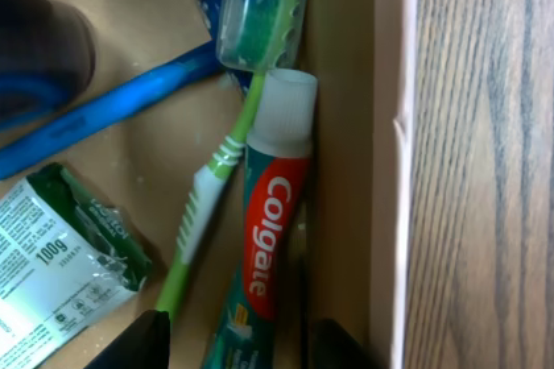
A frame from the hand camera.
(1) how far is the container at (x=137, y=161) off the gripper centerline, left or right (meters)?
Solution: 0.039m left.
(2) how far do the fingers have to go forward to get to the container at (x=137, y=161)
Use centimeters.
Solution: ~8.5cm.
